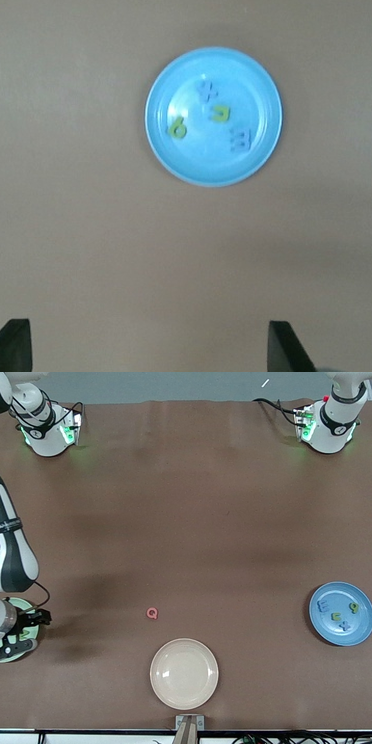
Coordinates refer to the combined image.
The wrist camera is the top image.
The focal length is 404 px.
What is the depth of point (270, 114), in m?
0.593
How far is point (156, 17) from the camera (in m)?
0.601
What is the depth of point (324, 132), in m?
0.607
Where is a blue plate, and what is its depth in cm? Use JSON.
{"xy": [197, 152], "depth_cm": 61.8}
